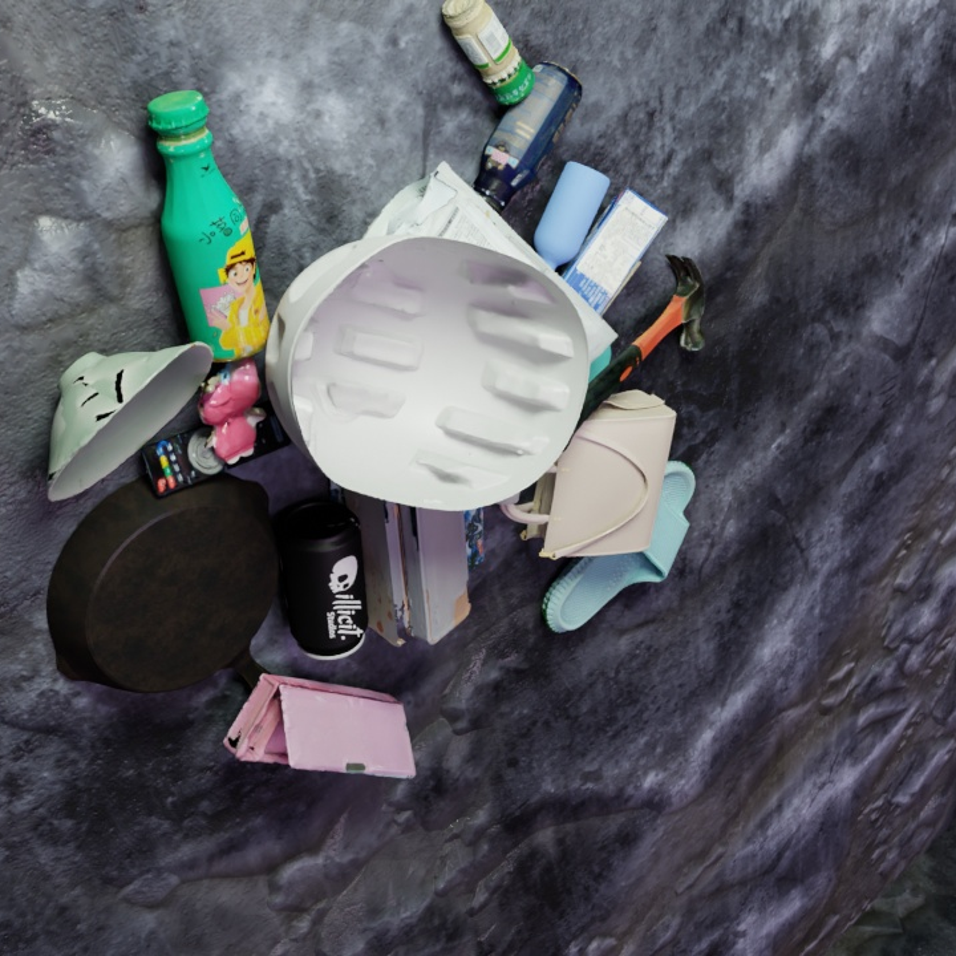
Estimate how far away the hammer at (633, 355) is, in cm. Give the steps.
Edge pixels: (683, 255), (577, 423)
Actual span across the line of sight ≈ 21.5 cm
Span in the image = √((683 - 577)² + (423 - 255)²) = 199 px
Focal length ≈ 1220 px
Distance from the camera = focal length × actual span / span in the image = 1220 × 21.5 / 199 = 131.8 cm
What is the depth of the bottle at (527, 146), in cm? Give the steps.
Edge pixels: (565, 68), (488, 201)
Actual span across the line of sight ≈ 14.4 cm
Span in the image = √((565 - 488)² + (201 - 68)²) = 154 px
Distance from the camera = focal length × actual span / span in the image = 1220 × 14.4 / 154 = 114.1 cm
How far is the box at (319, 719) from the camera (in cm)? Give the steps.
Edge pixels: (225, 737), (415, 766)
Actual span across the line of sight ≈ 20.1 cm
Span in the image = √((415 - 225)² + (766 - 737)²) = 192 px
Distance from the camera = focal length × actual span / span in the image = 1220 × 20.1 / 192 = 127.7 cm
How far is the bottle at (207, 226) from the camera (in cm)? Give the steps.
Edge pixels: (171, 91), (238, 359)
Actual span across the line of sight ≈ 21.8 cm
Span in the image = √((238 - 171)² + (359 - 91)²) = 276 px
Distance from the camera = focal length × actual span / span in the image = 1220 × 21.8 / 276 = 96.4 cm
